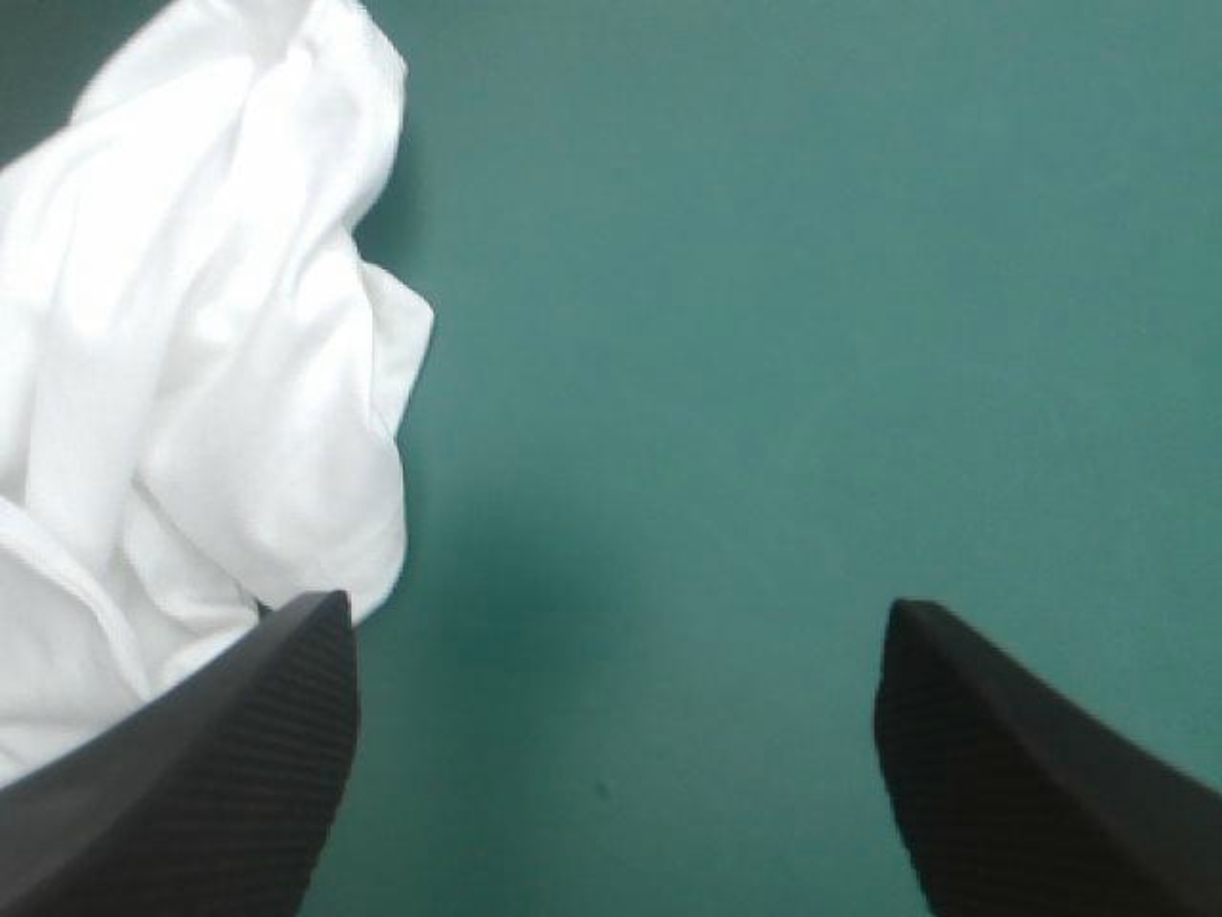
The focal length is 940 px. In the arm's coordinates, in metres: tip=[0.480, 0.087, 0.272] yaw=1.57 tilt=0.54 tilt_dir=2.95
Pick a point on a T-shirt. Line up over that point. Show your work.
T-shirt: pixel (191, 381)
Going straight down, the gripper lands at: (545, 607)
Offset right in the picture ~ -0.105 m
Offset up in the picture ~ 0.064 m
Picture right, in the arm's axes = (cos(yaw), sin(yaw)) = (cos(1.57), sin(1.57)) = (0.001, 1.000)
Picture up, in the arm's axes = (-sin(yaw), cos(yaw)) = (-1.000, 0.001)
Move = offset right * picture right + offset up * picture up = -0.105 * (0.001, 1.000) + 0.064 * (-1.000, 0.001) = (-0.064, -0.105) m
Target = tip + move = (0.480, 0.087) + (-0.064, -0.105) = (0.416, -0.018) m
Length of the move = sqrt((-0.064)**2 + (-0.105)**2) = 0.123 m
Lined up before the move (within 0.02 m)? 0.123 >= 0.02, so no
